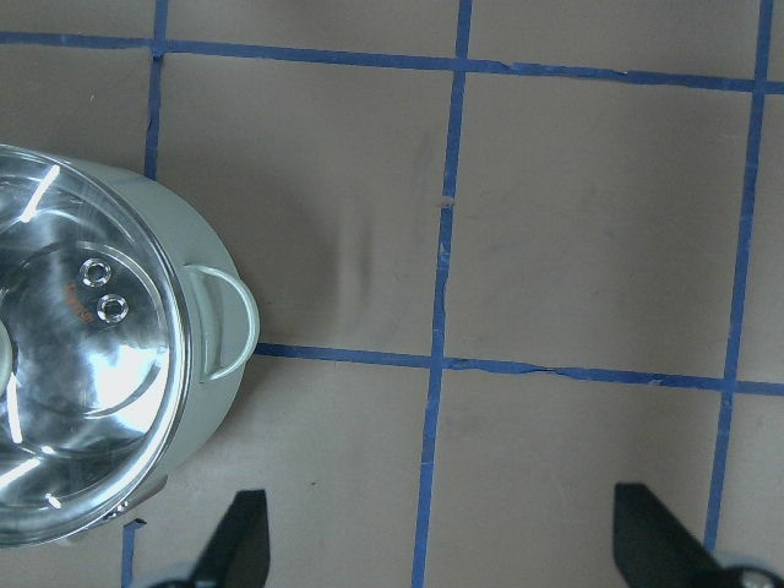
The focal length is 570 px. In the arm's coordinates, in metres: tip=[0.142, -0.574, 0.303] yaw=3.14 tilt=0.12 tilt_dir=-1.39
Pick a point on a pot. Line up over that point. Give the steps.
Pot: pixel (129, 315)
Spot straight below the gripper: (419, 367)
Error right in the image ~ -0.218 m
Error up in the image ~ 0.049 m
Image right, in the arm's axes = (cos(yaw), sin(yaw)) = (cos(3.14), sin(3.14)) = (-1.000, 0.002)
Image up, in the arm's axes = (-sin(yaw), cos(yaw)) = (-0.002, -1.000)
Move = error right * image right + error up * image up = -0.218 * (-1.000, 0.002) + 0.049 * (-0.002, -1.000) = (0.218, -0.049) m
New position = tip + move = (0.142, -0.574) + (0.218, -0.049) = (0.360, -0.623) m
Distance to move = sqrt(0.218**2 + (-0.049)**2) = 0.223 m
Already lined up (within 0.02 m)? 0.223 >= 0.02, so no
